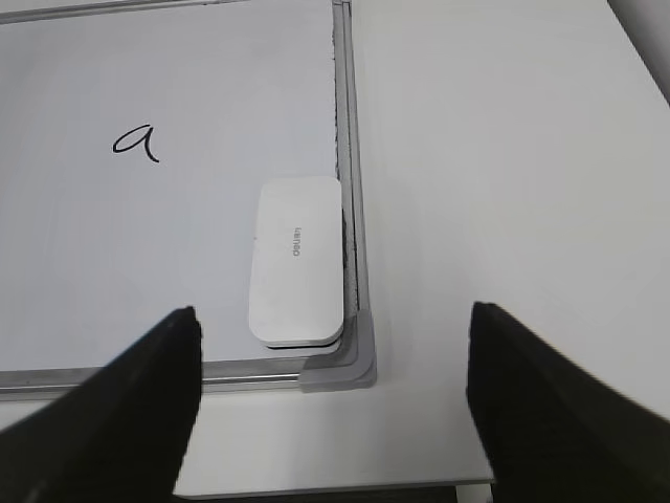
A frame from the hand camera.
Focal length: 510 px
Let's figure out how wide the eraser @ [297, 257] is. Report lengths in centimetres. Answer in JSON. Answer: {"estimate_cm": 6.1}
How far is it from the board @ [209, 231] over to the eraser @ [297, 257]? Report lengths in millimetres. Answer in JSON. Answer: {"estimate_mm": 87}
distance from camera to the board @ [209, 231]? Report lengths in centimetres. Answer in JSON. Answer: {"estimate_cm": 39.8}
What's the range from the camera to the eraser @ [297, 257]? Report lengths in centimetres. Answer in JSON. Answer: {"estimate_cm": 35.1}
